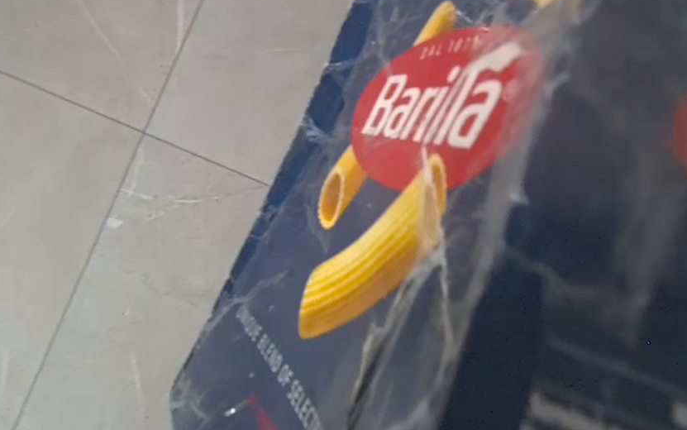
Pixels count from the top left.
Am I right that pixel column 218, row 198 is closer to the camera than pixel column 302, row 298, or not? Answer yes or no.
Answer:
no
Guess how far pixel column 134, row 426 is from the lens.
Answer:
639 millimeters
Does pixel column 208, row 270 fall at a range of less than 300 millimeters from the camera? Answer yes or no.
Answer:
no
